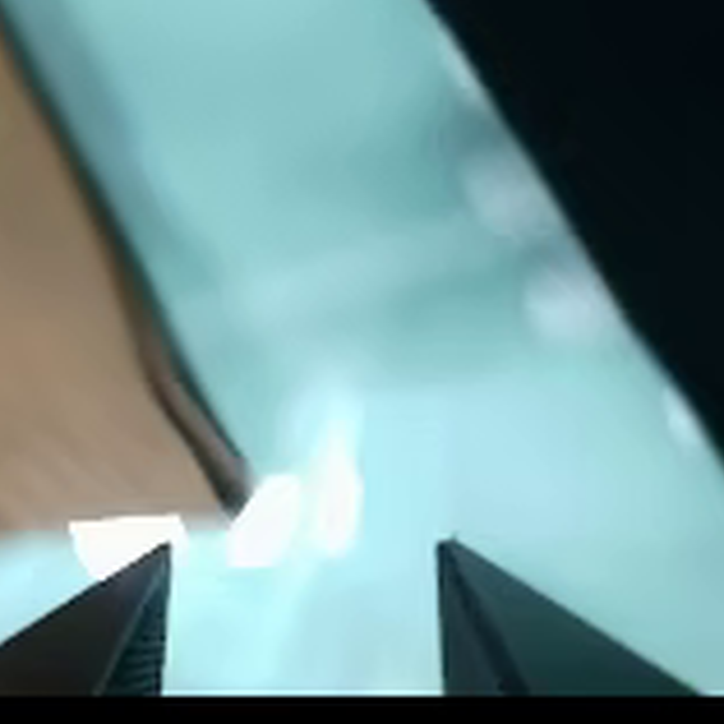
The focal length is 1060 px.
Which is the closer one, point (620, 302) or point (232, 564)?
point (620, 302)

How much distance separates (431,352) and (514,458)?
28 mm

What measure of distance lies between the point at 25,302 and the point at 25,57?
58 mm

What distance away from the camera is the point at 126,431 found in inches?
9.59

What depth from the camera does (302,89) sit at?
7.05 inches

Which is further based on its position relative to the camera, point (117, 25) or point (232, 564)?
point (232, 564)

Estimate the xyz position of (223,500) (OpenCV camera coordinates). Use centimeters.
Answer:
(-3.2, 3.2, 24.6)

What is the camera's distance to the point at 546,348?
0.193 metres

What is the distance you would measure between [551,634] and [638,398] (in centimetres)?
5.7

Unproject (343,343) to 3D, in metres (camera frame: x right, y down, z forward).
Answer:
(-0.004, -0.004, 0.207)

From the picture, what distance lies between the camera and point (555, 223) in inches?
7.00

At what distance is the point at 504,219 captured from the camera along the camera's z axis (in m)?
0.181

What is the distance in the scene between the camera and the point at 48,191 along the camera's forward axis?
210mm

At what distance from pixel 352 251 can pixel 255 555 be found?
0.304 feet

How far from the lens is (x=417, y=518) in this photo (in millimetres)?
228

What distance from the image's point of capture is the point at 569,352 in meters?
0.192

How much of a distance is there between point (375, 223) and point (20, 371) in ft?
0.337

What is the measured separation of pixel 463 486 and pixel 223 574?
2.98 inches

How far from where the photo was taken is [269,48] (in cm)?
17.7

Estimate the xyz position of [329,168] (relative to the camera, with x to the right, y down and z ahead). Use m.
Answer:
(-0.006, -0.034, 0.186)
